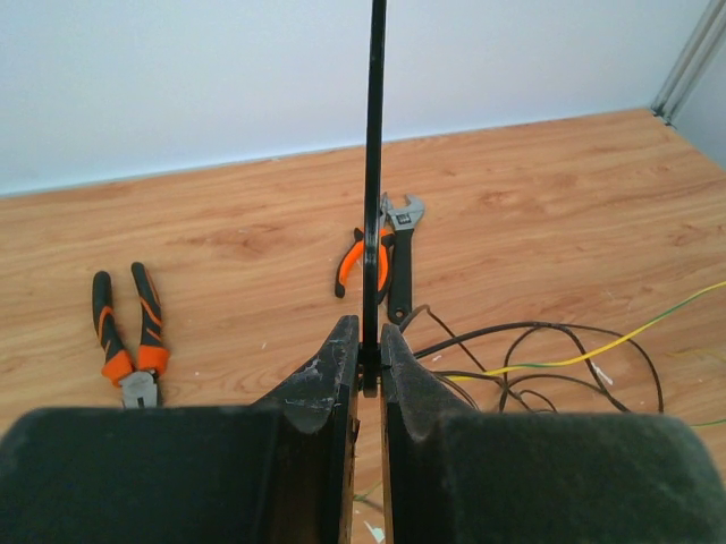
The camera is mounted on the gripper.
What's the range from the camera to pixel x=131, y=232? 51.3 cm.
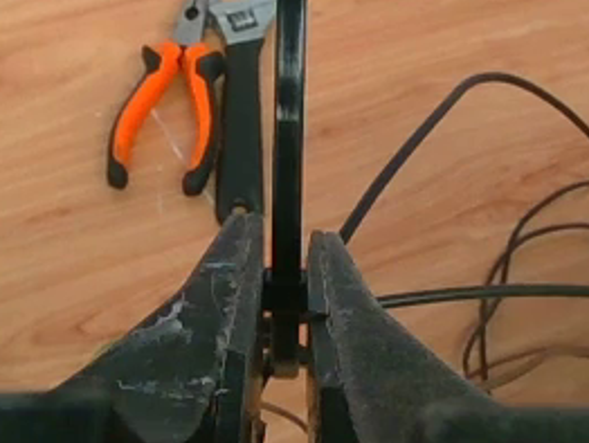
What's the range from the camera to pixel x=129, y=104? 46.4 cm.
